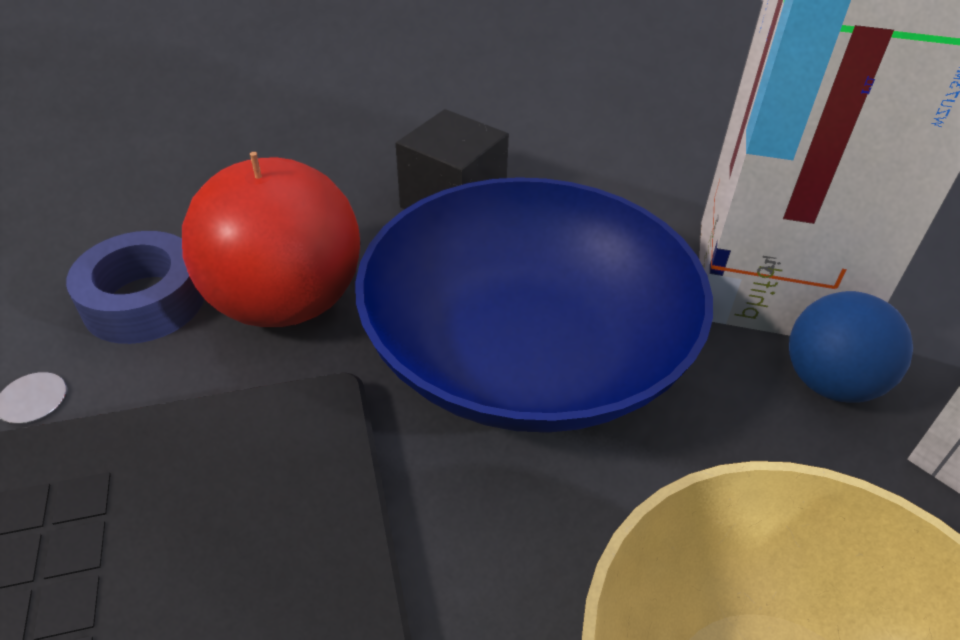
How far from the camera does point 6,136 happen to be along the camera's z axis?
42.6 cm

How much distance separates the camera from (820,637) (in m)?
0.229

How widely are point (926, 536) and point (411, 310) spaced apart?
19.6cm

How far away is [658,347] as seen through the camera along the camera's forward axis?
0.300 metres

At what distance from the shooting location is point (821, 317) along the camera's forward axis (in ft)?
0.925

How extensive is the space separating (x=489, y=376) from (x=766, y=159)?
13.0 cm

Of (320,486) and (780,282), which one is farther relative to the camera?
(780,282)

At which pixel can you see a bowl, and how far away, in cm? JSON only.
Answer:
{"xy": [533, 303], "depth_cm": 33.1}

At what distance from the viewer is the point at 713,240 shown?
0.319m

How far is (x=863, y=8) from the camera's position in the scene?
23.0 cm

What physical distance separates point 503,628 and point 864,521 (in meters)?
0.112

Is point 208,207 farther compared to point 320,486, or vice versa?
point 208,207

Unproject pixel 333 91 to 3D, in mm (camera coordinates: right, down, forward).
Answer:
(-90, -141, 468)

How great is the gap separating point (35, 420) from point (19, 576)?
2.90 inches

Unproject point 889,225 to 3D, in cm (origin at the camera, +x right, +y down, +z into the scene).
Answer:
(15.0, -3.5, 27.8)

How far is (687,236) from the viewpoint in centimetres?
37.3

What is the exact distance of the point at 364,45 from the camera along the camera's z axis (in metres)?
0.513

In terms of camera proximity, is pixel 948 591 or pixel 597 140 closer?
pixel 948 591
